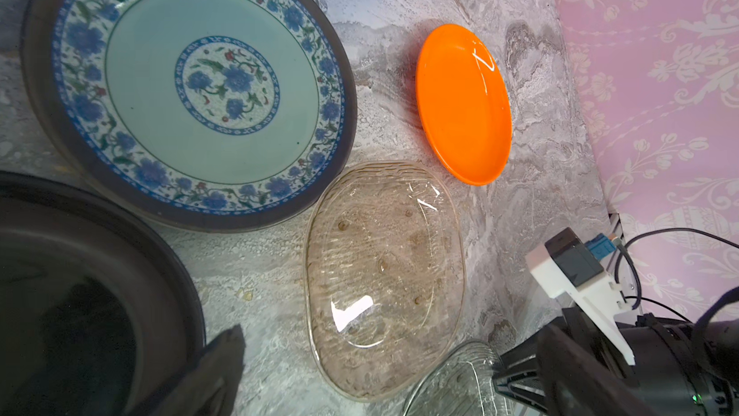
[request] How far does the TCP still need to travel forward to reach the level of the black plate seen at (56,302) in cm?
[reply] 2.2 cm
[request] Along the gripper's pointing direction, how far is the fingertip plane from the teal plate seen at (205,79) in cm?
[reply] 10.6 cm
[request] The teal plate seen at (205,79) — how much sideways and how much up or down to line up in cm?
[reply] 10.1 cm to the left, 5.5 cm up
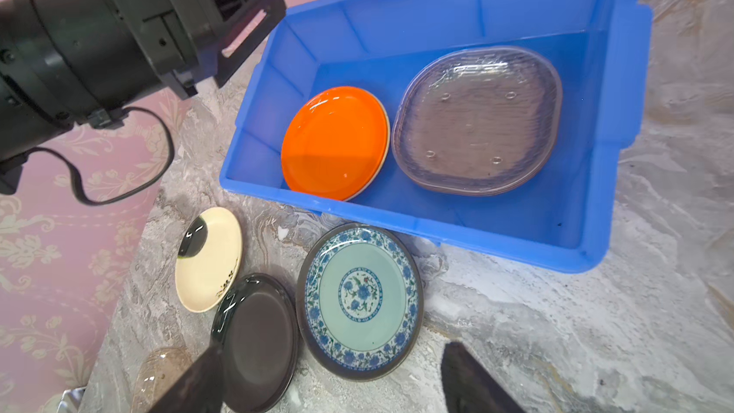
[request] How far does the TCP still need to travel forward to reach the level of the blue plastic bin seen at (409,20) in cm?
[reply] 32.5 cm
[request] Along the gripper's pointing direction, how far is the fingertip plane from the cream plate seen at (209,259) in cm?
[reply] 31.7 cm
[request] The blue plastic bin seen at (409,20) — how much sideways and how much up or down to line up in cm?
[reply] 9.0 cm to the right, 10.5 cm up
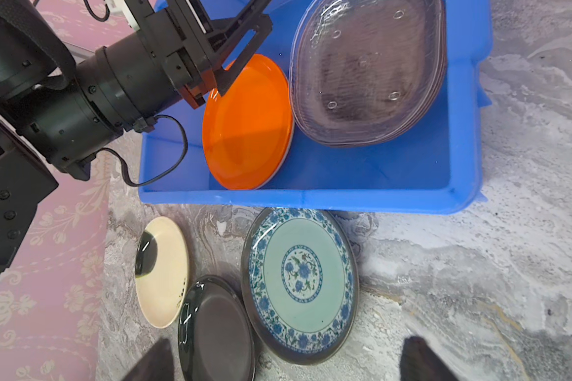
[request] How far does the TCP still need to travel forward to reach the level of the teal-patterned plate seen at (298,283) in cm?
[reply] 19.9 cm
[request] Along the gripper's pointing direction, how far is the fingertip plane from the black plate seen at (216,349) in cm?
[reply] 21.2 cm
